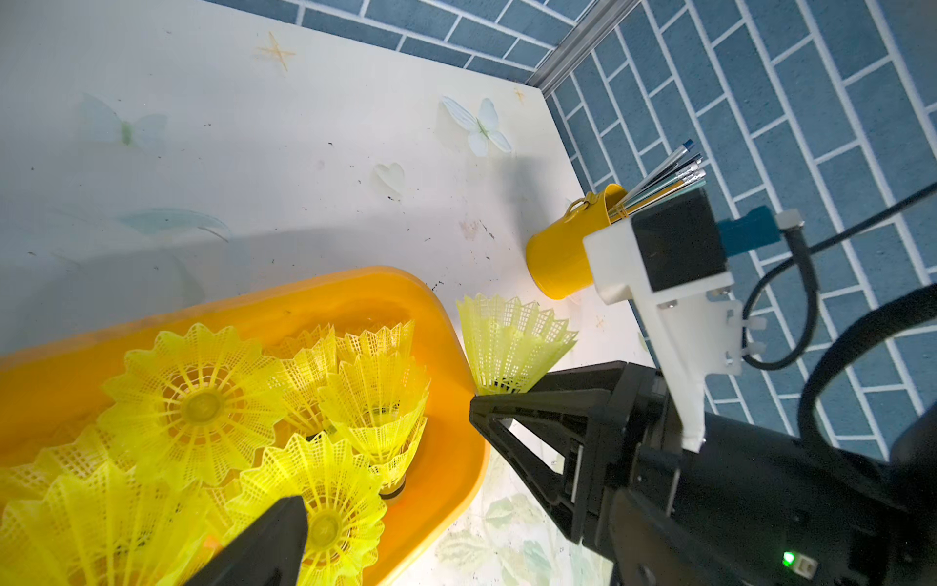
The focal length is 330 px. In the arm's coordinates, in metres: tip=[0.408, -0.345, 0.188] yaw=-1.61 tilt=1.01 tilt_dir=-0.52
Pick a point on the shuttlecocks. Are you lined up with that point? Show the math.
Shuttlecocks: at (197, 406)
Where the gripper would land, going straight down: (339, 478)
Gap right in the image ≈ -0.067 m
Gap up in the image ≈ 0.031 m
Image right, in the arm's axes = (cos(yaw), sin(yaw)) = (cos(-1.61), sin(-1.61)) = (-0.039, -0.999)
Image up, in the arm's axes = (-sin(yaw), cos(yaw)) = (0.999, -0.039)
Move = gap right * image right + gap up * image up = -0.067 * (-0.039, -0.999) + 0.031 * (0.999, -0.039) = (0.034, 0.066) m
Target = tip + move = (0.408, -0.345) + (0.034, 0.066) = (0.442, -0.279) m
Distance to move = sqrt(0.034^2 + 0.066^2) = 0.074 m
Lined up (within 0.02 m)? 0.074 >= 0.02, so no
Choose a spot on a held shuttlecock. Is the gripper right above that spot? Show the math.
Held shuttlecock: at (511, 345)
Where the gripper would land, going straight down: (339, 478)
Gap right in the image ≈ 0.067 m
Gap up in the image ≈ 0.064 m
Image right, in the arm's axes = (cos(yaw), sin(yaw)) = (cos(-1.61), sin(-1.61)) = (-0.039, -0.999)
Image up, in the arm's axes = (-sin(yaw), cos(yaw)) = (0.999, -0.039)
Move = gap right * image right + gap up * image up = 0.067 * (-0.039, -0.999) + 0.064 * (0.999, -0.039) = (0.061, -0.069) m
Target = tip + move = (0.408, -0.345) + (0.061, -0.069) = (0.469, -0.414) m
Distance to move = sqrt(0.061^2 + (-0.069)^2) = 0.092 m
Lined up (within 0.02 m)? 0.092 >= 0.02, so no
